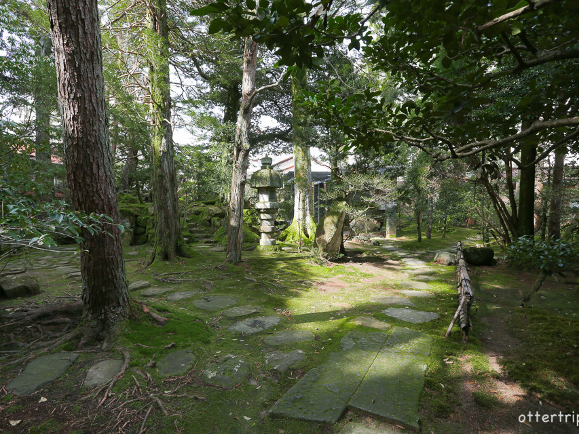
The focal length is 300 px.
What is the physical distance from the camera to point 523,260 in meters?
2.64

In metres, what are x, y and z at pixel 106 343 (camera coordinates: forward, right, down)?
(2.80, -1.68, 1.16)

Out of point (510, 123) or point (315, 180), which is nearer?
point (510, 123)

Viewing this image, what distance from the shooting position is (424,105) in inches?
82.0

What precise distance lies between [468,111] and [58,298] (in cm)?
498

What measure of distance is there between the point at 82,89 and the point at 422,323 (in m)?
4.25

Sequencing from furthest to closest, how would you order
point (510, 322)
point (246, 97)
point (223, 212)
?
1. point (223, 212)
2. point (246, 97)
3. point (510, 322)

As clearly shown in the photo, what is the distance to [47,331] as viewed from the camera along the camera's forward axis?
305 centimetres

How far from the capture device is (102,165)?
2.82m

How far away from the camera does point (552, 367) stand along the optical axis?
8.02 ft

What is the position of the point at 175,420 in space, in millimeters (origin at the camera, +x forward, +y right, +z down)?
(1923, -722, 1293)

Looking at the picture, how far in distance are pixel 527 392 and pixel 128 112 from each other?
892cm

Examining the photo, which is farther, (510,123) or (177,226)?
(177,226)

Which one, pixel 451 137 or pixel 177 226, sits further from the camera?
pixel 177 226

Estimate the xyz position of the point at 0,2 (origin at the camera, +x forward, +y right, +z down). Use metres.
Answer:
(8.11, -7.67, -5.71)

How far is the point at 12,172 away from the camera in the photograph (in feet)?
14.3

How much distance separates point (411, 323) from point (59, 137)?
9969mm

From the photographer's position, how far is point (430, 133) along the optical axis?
2.00m

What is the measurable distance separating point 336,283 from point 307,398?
12.3 ft

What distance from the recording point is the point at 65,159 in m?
2.78

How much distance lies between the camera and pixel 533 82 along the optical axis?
1564mm

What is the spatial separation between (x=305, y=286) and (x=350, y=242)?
23.2ft

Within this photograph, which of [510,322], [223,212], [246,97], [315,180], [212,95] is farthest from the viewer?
[315,180]
